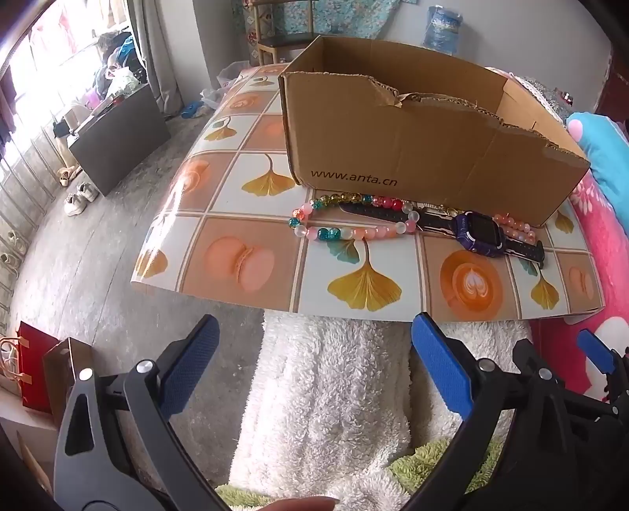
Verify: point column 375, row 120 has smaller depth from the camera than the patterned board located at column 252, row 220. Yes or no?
yes
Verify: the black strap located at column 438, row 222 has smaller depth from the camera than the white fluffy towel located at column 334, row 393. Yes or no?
no
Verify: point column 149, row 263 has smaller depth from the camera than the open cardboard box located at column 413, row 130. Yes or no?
no
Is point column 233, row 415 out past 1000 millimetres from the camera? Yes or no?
no
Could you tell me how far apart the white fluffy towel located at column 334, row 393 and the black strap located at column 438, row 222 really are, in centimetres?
16.9
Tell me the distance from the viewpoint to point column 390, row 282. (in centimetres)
17.3
